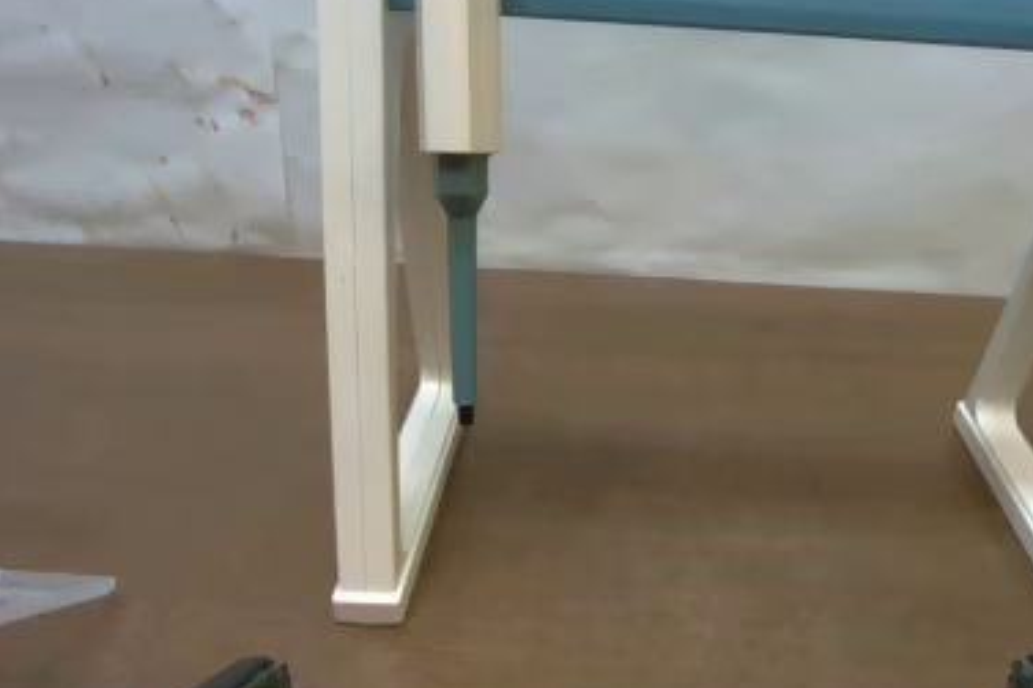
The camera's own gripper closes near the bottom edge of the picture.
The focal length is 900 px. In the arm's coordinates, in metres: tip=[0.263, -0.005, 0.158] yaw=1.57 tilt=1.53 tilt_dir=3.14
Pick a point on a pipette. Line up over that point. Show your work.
Pipette: pixel (456, 223)
Spot straight below the gripper: below the picture
Offset right in the picture: about -0.062 m
Offset up in the picture: about 0.203 m
Picture right, in the arm's axes = (cos(yaw), sin(yaw)) = (cos(1.57), sin(1.57)) = (0.001, 1.000)
Picture up, in the arm's axes = (-sin(yaw), cos(yaw)) = (-1.000, 0.001)
Move = offset right * picture right + offset up * picture up = -0.062 * (0.001, 1.000) + 0.203 * (-1.000, 0.001) = (-0.203, -0.062) m
Target = tip + move = (0.263, -0.005) + (-0.203, -0.062) = (0.060, -0.067) m
Length of the move = sqrt((-0.203)^2 + (-0.062)^2) = 0.212 m
Lined up before the move (within 0.02 m)? 0.212 >= 0.02, so no
